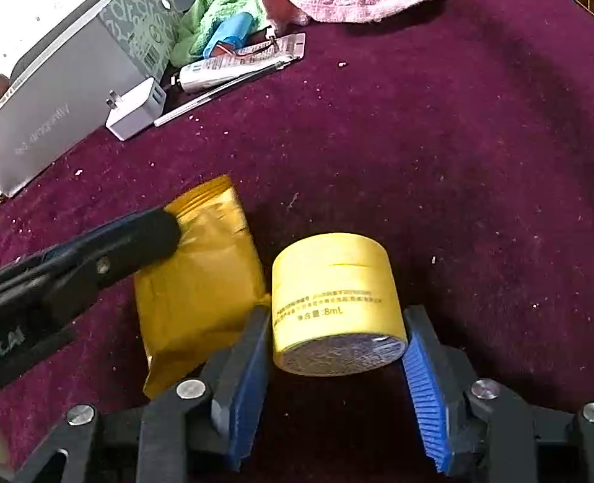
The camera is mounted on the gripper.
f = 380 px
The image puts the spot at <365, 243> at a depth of 113mm.
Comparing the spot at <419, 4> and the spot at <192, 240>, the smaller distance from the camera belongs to the spot at <192, 240>.
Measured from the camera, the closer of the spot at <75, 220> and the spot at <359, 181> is the spot at <359, 181>.
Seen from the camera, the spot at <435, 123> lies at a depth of 161mm.
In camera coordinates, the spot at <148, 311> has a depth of 140mm.
